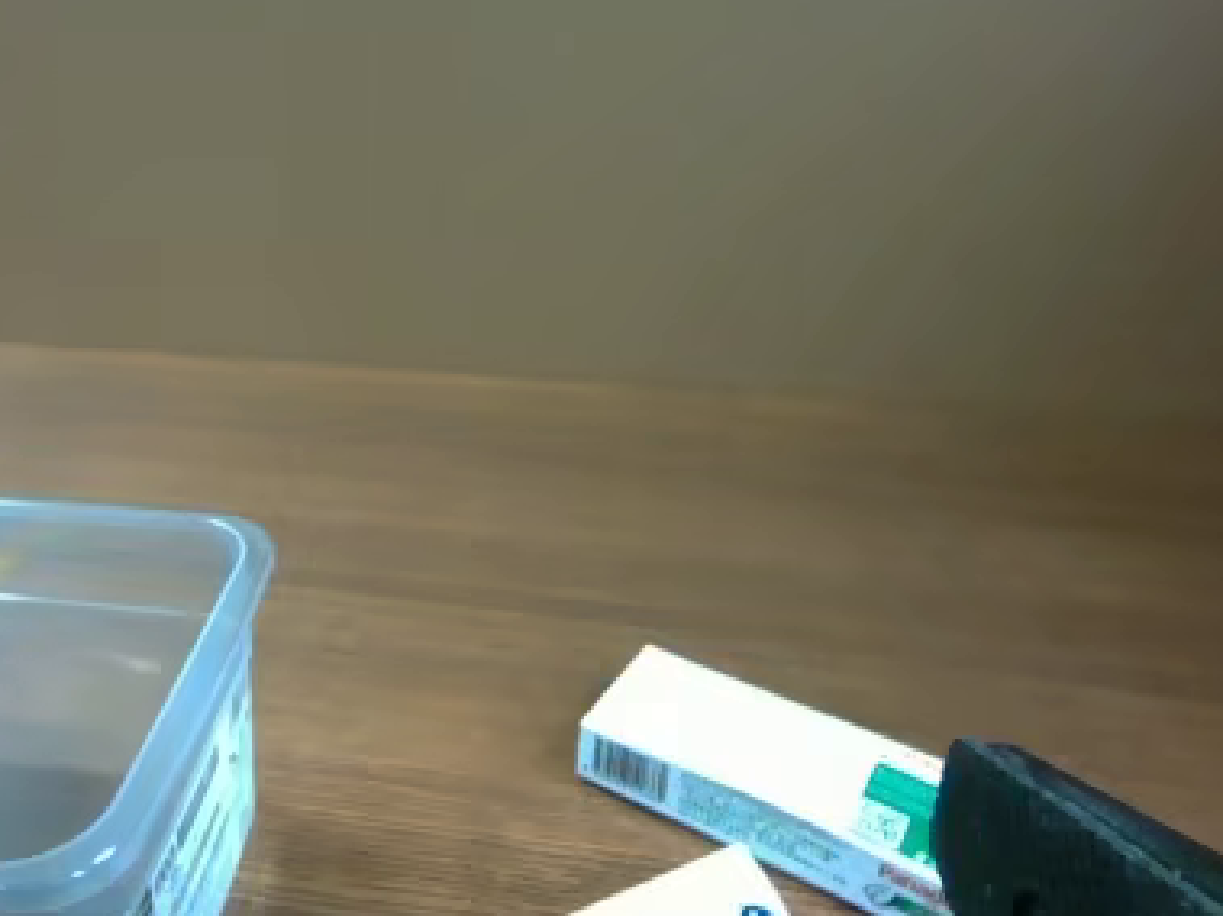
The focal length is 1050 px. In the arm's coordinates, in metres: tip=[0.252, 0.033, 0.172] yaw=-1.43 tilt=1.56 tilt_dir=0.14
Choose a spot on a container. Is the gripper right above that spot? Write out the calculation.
Container: pixel (43, 620)
Spot straight below the gripper: below the image
Error right in the image ≈ -0.124 m
Error up in the image ≈ 0.182 m
Image right, in the arm's axes = (cos(yaw), sin(yaw)) = (cos(-1.43), sin(-1.43)) = (0.140, -0.990)
Image up, in the arm's axes = (-sin(yaw), cos(yaw)) = (0.990, 0.140)
Move = error right × image right + error up × image up = -0.124 × (0.140, -0.990) + 0.182 × (0.990, 0.140) = (0.163, 0.148) m
New position = tip + move = (0.252, 0.033) + (0.163, 0.148) = (0.415, 0.181) m
Distance to move = √(0.163² + 0.148²) = 0.220 m
Lined up (within 0.02 m)? 0.220 ≥ 0.02, so no
